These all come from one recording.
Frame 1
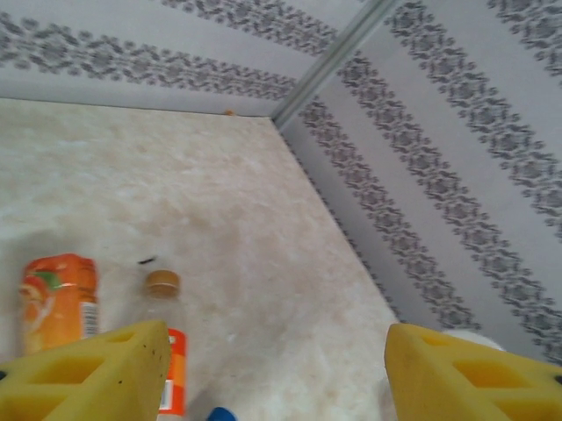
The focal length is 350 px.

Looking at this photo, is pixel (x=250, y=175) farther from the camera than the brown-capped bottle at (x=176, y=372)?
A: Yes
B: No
A
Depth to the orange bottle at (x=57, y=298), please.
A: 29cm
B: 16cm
A
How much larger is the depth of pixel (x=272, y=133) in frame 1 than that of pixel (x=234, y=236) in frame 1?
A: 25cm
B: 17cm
A
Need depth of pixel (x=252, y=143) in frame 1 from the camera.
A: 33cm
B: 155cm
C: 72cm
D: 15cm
C
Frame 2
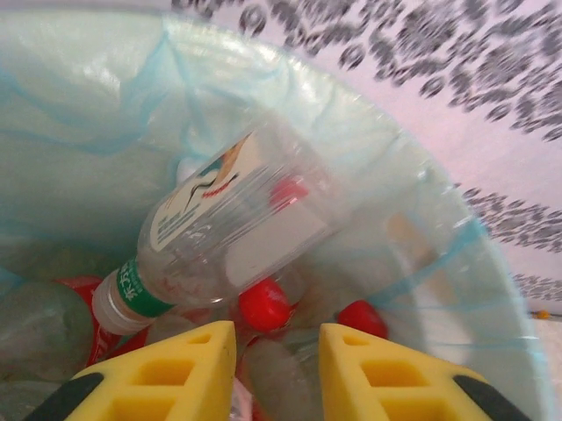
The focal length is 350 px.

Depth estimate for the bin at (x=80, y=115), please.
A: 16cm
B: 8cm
A
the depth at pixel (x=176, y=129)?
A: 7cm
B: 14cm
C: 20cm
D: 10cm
C
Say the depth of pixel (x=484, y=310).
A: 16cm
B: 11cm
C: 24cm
A
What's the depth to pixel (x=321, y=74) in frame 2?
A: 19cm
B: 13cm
A
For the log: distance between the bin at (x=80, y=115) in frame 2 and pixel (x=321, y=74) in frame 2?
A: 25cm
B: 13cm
B
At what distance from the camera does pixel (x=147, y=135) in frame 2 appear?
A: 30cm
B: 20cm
B
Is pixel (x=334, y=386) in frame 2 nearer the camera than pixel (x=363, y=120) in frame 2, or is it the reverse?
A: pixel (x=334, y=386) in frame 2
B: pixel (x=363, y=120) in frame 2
A
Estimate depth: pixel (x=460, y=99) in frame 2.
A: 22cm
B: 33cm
A
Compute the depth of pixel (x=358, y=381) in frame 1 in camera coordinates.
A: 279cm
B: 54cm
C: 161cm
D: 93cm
B
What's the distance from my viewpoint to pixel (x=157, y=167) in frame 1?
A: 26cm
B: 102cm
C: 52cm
C
